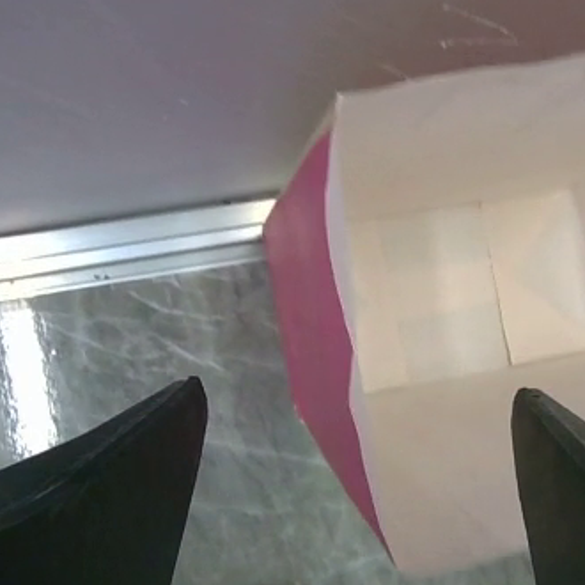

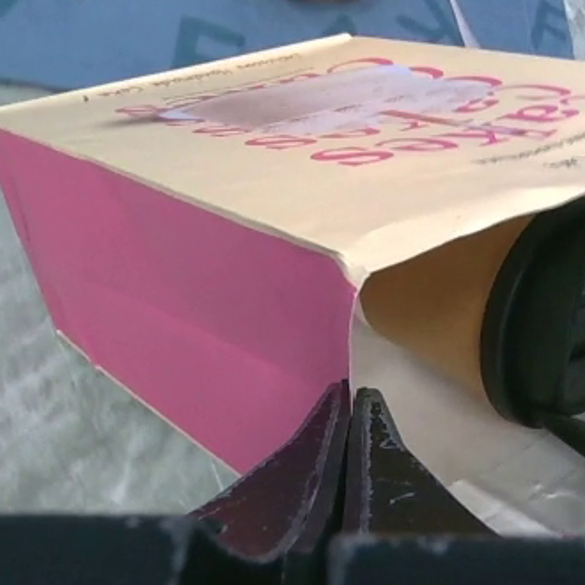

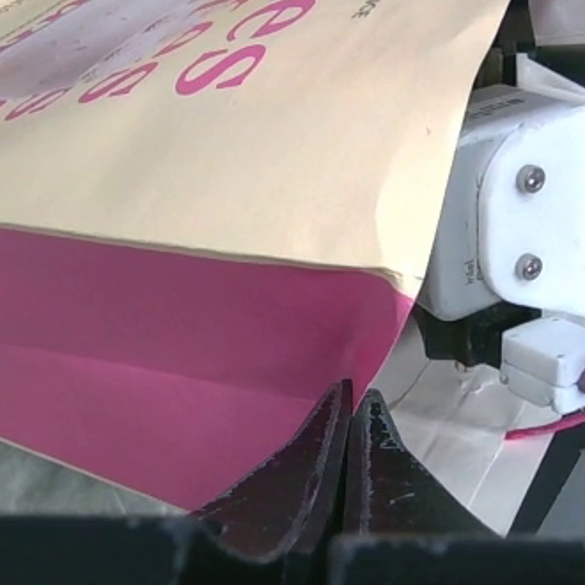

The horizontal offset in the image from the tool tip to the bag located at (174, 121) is 4.2 cm left.
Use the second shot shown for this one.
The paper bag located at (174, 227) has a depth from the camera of 17.6 cm.
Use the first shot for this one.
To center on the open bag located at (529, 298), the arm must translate right.
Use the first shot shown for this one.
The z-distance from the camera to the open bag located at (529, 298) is 45.5 cm.
